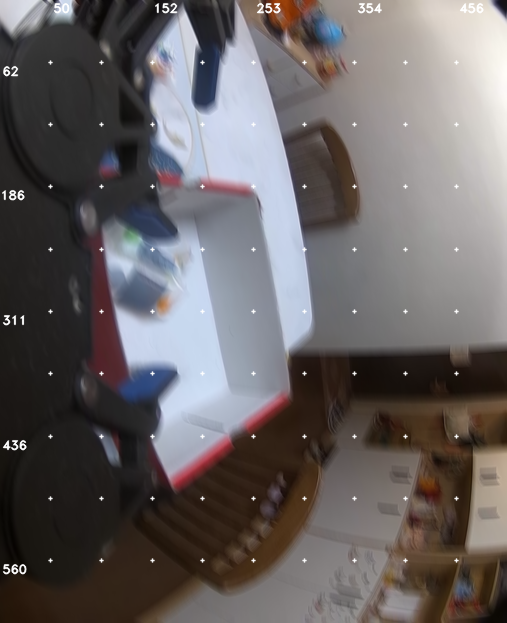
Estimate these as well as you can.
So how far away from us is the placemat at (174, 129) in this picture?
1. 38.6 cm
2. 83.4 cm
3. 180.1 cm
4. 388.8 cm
1

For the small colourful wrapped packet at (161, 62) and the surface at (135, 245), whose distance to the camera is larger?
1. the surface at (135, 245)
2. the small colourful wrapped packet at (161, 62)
2

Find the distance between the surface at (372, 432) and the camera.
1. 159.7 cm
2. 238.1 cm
2

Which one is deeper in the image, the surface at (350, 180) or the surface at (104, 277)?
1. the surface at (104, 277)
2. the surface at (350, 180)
2

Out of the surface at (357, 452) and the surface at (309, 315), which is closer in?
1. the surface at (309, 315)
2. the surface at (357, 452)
1

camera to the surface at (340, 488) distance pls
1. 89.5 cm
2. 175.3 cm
2

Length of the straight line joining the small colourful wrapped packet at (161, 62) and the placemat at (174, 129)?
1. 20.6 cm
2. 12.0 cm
2

